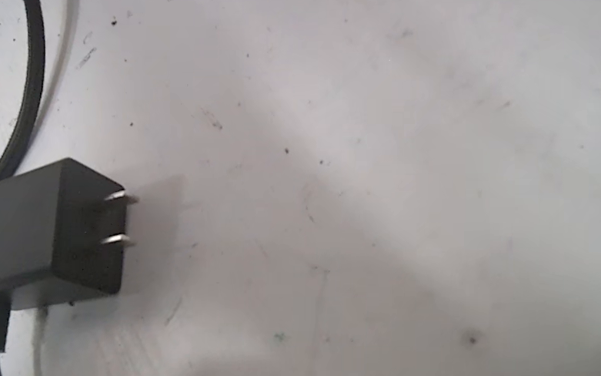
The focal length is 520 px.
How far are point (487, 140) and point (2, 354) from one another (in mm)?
169

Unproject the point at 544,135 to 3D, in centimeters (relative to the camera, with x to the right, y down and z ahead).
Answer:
(5.3, -0.9, 11.8)

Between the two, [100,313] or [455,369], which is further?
[100,313]

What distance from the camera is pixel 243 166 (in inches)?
6.16

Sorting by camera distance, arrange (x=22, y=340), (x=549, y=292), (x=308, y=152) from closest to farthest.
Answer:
1. (x=549, y=292)
2. (x=308, y=152)
3. (x=22, y=340)

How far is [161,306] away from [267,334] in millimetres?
39

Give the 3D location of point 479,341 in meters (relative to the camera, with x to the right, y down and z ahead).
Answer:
(0.037, 0.030, 0.104)

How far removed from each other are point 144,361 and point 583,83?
0.128 meters

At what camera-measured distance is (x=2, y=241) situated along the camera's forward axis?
0.155 m

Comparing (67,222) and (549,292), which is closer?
(549,292)

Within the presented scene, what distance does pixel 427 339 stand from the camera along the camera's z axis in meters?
0.109

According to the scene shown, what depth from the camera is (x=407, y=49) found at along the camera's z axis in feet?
0.480

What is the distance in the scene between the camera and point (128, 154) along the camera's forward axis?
0.185 metres

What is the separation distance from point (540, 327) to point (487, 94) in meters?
0.054

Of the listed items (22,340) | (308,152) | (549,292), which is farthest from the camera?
(22,340)

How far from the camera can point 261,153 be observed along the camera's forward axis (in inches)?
6.11

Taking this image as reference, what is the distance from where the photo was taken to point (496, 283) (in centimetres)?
10.8

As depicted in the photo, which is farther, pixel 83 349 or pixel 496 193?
pixel 83 349

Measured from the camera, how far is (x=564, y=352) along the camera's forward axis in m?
0.097

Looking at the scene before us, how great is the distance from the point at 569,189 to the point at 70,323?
14.8 centimetres

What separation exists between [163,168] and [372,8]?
0.078 m

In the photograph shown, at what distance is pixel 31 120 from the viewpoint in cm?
22.1

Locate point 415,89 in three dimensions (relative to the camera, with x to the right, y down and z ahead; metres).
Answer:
(0.029, -0.022, 0.139)
